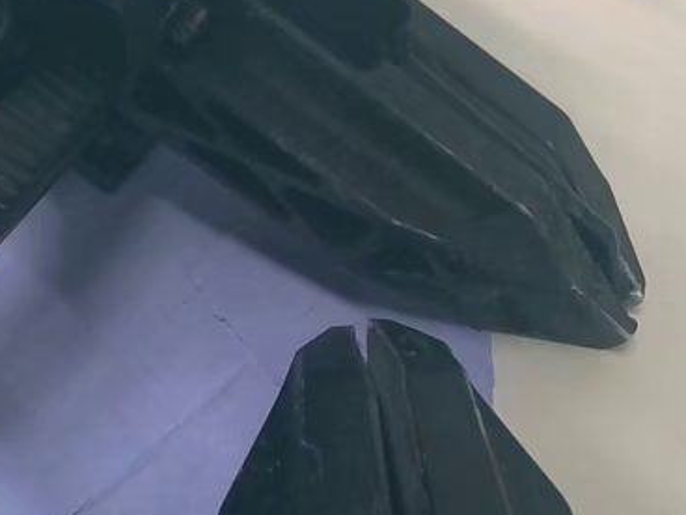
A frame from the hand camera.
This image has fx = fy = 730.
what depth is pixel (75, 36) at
0.086 metres

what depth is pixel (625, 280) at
0.099 metres

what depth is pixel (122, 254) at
0.107 metres

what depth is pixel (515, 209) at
0.087 metres

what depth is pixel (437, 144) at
0.086 metres

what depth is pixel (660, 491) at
0.094 metres

